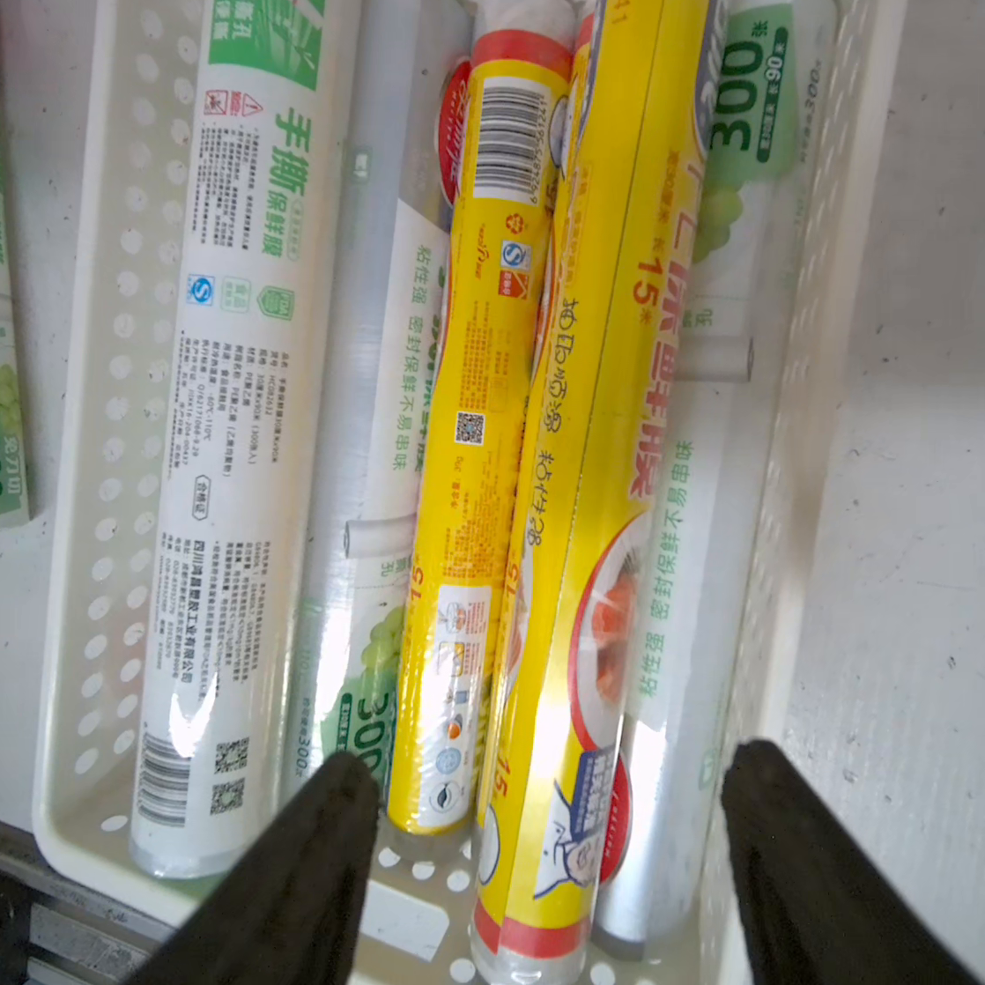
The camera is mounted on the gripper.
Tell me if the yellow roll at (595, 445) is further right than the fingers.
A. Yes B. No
A. Yes
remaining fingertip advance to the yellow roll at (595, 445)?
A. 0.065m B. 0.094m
B. 0.094m
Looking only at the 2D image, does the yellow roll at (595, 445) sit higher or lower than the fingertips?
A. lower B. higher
B. higher
